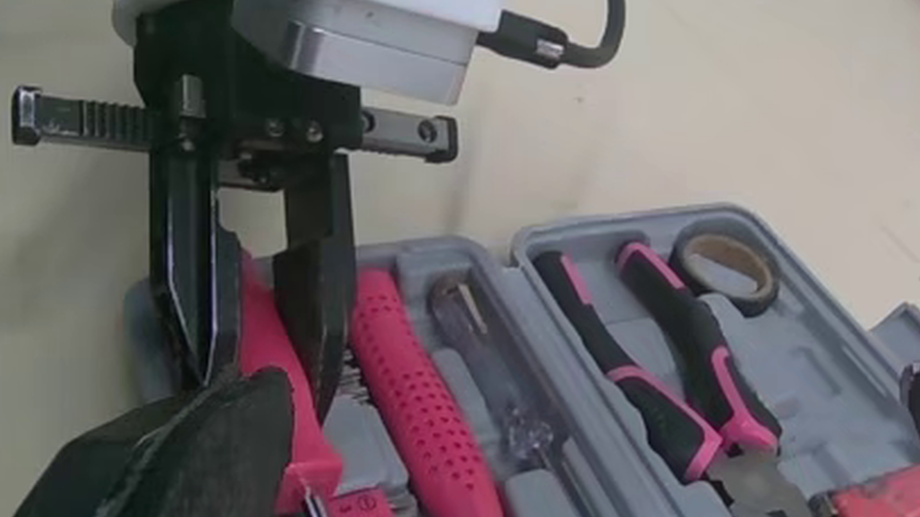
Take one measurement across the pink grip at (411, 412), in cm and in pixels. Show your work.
True size ≈ 1.9 cm
Opposite edges: (388, 425), (448, 394)
Apparent size = sqrt((448 - 388)^2 + (425 - 394)^2) = 68 px
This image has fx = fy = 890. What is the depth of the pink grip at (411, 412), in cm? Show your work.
Distance = focal length * true size / apparent size = 890 * 1.9 / 68 = 24.9 cm
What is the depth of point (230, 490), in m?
0.080
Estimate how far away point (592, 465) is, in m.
0.261
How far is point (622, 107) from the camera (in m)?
0.450
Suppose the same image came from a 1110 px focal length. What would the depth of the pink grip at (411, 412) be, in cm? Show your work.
Distance = focal length * true size / apparent size = 1110 * 1.9 / 68 = 31.0 cm
